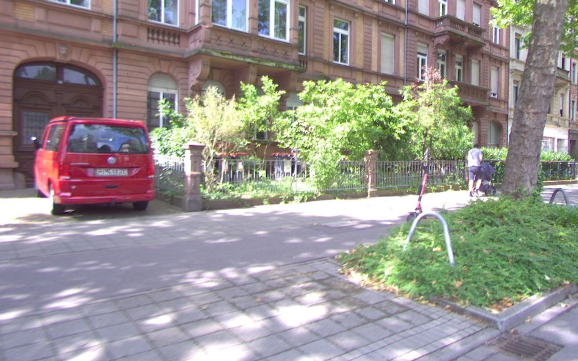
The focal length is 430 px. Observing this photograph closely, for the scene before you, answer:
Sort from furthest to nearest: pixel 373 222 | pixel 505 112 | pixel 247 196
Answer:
pixel 505 112 → pixel 247 196 → pixel 373 222

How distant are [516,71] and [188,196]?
29410mm

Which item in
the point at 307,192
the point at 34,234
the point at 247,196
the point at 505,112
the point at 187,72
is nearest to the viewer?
the point at 34,234

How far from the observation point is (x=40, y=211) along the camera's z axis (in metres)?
9.14

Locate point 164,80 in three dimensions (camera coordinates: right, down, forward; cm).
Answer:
(-443, -345, 1562)

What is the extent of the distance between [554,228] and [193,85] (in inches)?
512

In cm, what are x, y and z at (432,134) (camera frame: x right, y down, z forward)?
(583, -180, 1671)

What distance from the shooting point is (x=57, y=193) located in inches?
335

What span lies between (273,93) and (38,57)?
7330 mm

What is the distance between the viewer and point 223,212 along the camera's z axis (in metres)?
9.53

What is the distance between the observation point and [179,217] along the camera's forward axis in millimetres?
8832

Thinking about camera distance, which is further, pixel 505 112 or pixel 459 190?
pixel 505 112

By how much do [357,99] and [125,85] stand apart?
7825mm

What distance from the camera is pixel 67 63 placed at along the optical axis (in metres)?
14.5

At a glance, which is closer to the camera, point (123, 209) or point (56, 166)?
point (56, 166)

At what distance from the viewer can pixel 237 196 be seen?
10.7m

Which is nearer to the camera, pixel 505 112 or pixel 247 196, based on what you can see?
pixel 247 196

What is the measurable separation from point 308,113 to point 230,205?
3857mm

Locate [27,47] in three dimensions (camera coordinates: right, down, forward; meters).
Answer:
(-7.69, -3.83, 13.30)

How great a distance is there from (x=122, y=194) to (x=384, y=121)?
9126 millimetres

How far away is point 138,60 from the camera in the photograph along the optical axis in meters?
14.9

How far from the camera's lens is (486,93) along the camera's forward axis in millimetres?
25569

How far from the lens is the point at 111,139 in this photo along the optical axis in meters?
11.0
